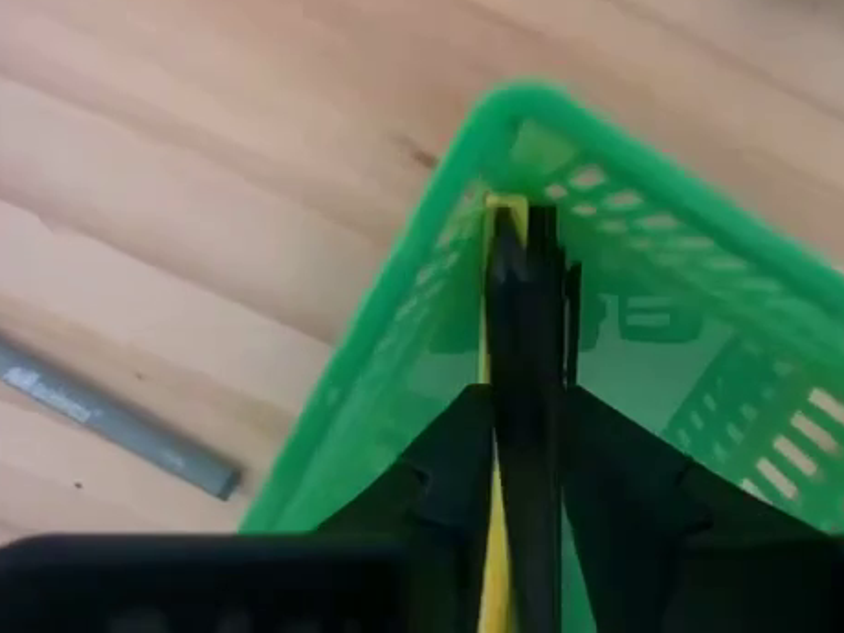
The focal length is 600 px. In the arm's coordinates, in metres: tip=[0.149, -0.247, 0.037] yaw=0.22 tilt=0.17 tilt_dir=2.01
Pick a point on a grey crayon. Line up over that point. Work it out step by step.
Grey crayon: at (72, 408)
Where the gripper would land: (530, 409)
Error right in the picture ≈ -0.115 m
Error up in the picture ≈ -0.015 m
Picture right, in the arm's axes = (cos(yaw), sin(yaw)) = (cos(0.22), sin(0.22)) = (0.976, 0.218)
Picture up, in the arm's axes = (-sin(yaw), cos(yaw)) = (-0.218, 0.976)
Move = error right × picture right + error up × picture up = -0.115 × (0.976, 0.218) + (-0.015) × (-0.218, 0.976) = (-0.109, -0.040) m
Target = tip + move = (0.149, -0.247) + (-0.109, -0.040) = (0.040, -0.287) m
Length of the move = √((-0.109)² + (-0.040)²) = 0.116 m
Lined up already (within 0.02 m)? 0.116 ≥ 0.02, so no
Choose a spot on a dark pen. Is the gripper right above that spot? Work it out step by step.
Dark pen: at (521, 322)
Where the gripper would land: (530, 409)
Error right in the picture ≈ -0.002 m
Error up in the picture ≈ 0.017 m
Picture right, in the arm's axes = (cos(yaw), sin(yaw)) = (cos(0.22), sin(0.22)) = (0.976, 0.218)
Picture up, in the arm's axes = (-sin(yaw), cos(yaw)) = (-0.218, 0.976)
Move = error right × picture right + error up × picture up = -0.002 × (0.976, 0.218) + 0.017 × (-0.218, 0.976) = (-0.006, 0.016) m
Target = tip + move = (0.149, -0.247) + (-0.006, 0.016) = (0.143, -0.231) m
Length of the move = √((-0.006)² + 0.016²) = 0.017 m
Lined up (within 0.02 m)? 0.017 < 0.02, so yes
